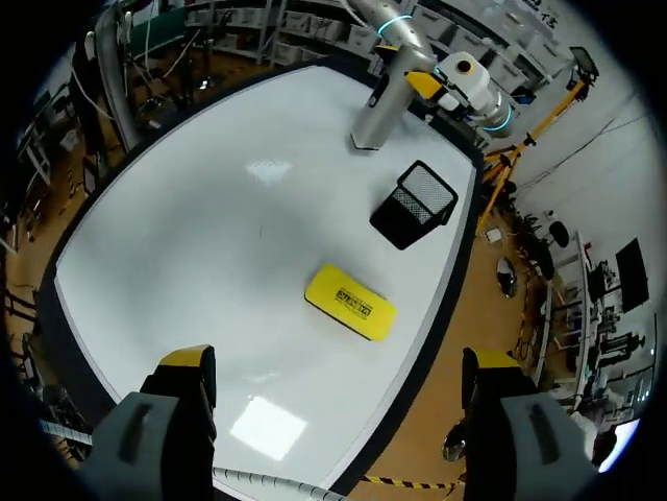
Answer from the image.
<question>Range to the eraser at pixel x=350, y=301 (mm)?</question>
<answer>253</answer>
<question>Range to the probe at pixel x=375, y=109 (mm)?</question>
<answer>250</answer>
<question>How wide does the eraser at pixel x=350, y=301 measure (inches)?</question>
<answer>2.0</answer>
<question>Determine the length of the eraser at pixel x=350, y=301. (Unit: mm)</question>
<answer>111</answer>
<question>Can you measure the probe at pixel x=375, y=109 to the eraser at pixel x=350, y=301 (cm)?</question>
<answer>25.5</answer>
